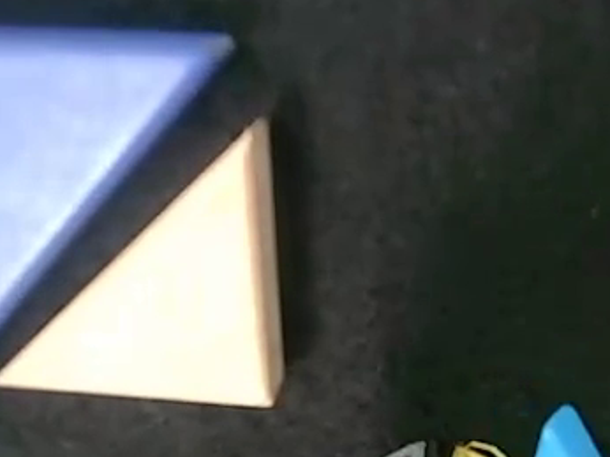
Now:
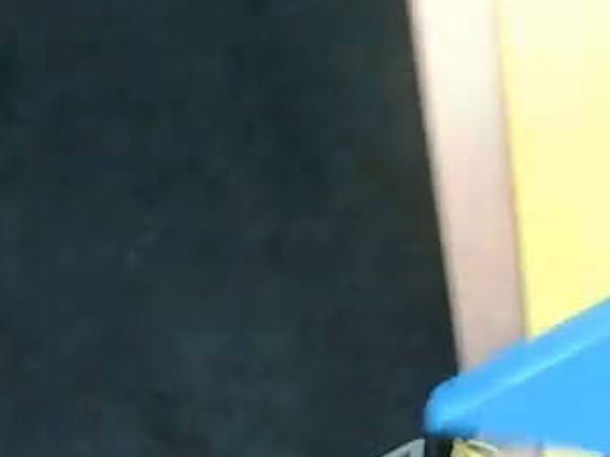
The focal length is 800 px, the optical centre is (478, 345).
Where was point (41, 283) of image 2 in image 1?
out of view
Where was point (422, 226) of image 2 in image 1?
out of view
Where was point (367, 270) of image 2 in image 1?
out of view
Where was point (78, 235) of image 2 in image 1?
out of view
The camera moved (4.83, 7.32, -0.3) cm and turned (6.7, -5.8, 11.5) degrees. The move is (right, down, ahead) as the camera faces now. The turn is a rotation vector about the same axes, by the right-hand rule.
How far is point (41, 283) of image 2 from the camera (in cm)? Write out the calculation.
Same point in image 1: out of view, so can't triangulate
Depth ~ 12.9 cm
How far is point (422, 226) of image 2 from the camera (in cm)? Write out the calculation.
Same point in image 1: out of view, so can't triangulate
Depth ~ 12.4 cm
